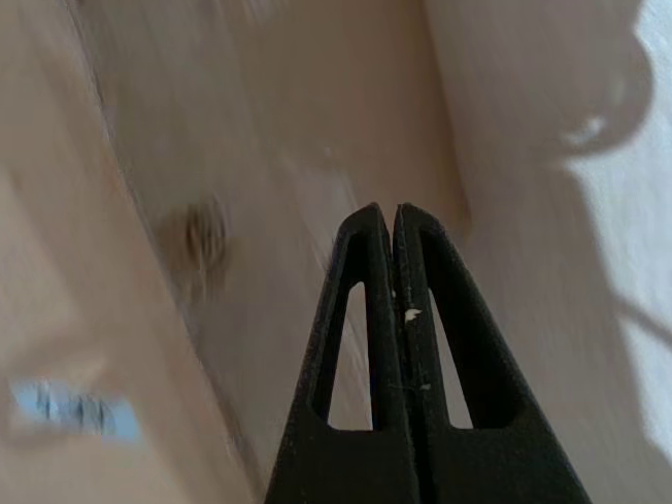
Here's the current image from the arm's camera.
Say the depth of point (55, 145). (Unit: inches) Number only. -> 4.2
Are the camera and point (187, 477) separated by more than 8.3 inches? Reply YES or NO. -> NO
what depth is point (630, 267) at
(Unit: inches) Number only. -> 9.8
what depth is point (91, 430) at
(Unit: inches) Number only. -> 5.6
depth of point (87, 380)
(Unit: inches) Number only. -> 5.3
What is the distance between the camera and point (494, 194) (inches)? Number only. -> 9.9
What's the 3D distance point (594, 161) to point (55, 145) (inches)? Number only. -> 7.1
